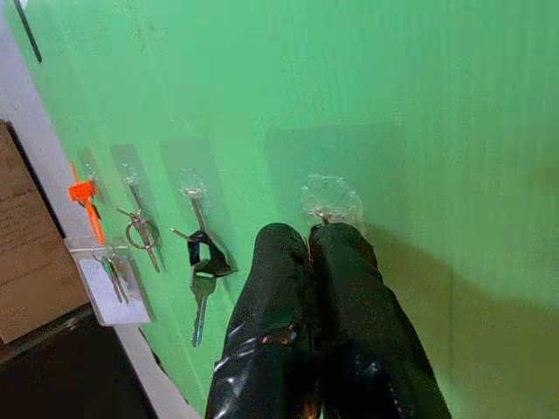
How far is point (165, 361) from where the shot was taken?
416 millimetres

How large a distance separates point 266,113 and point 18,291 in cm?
73.3

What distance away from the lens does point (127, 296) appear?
334 millimetres

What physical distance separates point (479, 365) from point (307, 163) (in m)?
0.073

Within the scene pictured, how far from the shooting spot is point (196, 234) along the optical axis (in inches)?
7.05

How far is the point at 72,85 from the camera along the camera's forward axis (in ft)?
0.837

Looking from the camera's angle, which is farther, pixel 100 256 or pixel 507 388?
pixel 100 256

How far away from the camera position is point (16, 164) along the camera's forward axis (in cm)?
62.1

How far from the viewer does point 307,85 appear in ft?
0.322

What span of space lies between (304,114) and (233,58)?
34 mm

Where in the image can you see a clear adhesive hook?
[329,202]

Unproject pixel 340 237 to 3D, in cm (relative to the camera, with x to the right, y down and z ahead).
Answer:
(1.7, 0.9, 9.5)

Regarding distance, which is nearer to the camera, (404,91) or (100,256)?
(404,91)

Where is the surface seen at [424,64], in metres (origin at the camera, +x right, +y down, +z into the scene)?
(0.030, -0.029, 0.073)

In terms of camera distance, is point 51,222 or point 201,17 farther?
point 51,222

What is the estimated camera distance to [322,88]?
95 millimetres

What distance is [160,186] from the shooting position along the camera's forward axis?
0.206 metres

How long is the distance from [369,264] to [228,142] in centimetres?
7.6
